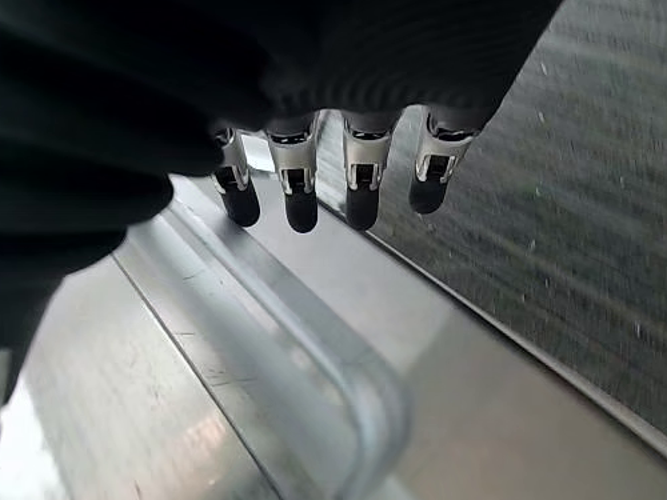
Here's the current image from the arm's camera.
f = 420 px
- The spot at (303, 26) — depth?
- about 6.2 cm
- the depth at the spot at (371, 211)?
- about 17.9 cm
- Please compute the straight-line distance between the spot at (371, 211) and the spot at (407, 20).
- about 11.1 cm
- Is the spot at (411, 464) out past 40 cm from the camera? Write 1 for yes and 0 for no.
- 0
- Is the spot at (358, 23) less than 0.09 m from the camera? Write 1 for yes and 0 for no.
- 1
